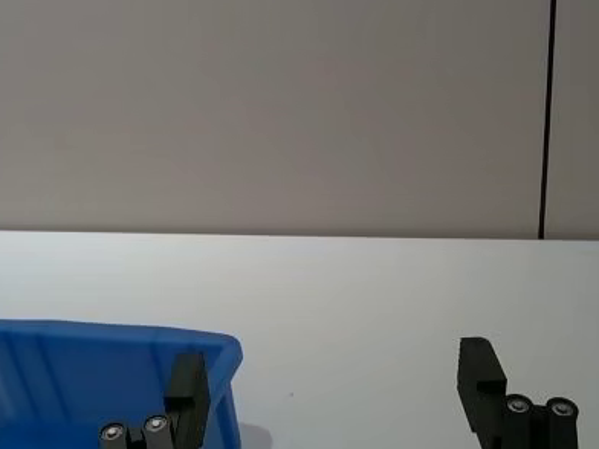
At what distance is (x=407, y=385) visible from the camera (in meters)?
0.38

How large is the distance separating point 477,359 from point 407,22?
374 millimetres

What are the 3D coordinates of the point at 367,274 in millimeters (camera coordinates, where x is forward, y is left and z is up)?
(504, -57, -41)

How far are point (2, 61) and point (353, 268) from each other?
0.39 meters

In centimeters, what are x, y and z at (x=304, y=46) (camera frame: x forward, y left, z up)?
(50.5, -0.5, 15.1)

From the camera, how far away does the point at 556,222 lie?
52.4 cm

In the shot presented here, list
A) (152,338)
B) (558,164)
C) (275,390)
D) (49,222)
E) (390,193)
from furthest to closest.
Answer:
(49,222) > (390,193) > (558,164) > (275,390) > (152,338)

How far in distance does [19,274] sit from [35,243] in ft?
0.21

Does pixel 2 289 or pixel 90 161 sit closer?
pixel 2 289

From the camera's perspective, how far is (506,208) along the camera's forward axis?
0.53 meters

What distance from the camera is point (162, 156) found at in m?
0.58

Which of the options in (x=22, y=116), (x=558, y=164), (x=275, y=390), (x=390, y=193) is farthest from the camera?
(x=22, y=116)

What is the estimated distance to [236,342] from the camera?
32.1 centimetres

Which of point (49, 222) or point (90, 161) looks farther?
point (49, 222)

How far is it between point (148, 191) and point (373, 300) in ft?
0.87

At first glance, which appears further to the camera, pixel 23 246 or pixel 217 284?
pixel 23 246

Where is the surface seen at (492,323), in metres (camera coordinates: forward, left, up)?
(0.428, -0.138, -0.070)

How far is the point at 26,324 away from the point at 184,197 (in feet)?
0.85

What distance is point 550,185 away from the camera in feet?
1.67

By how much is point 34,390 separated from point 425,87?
36.5 cm

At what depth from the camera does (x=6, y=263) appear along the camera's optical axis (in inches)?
23.29

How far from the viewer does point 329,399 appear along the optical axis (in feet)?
1.25

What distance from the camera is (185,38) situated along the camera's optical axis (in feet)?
1.72
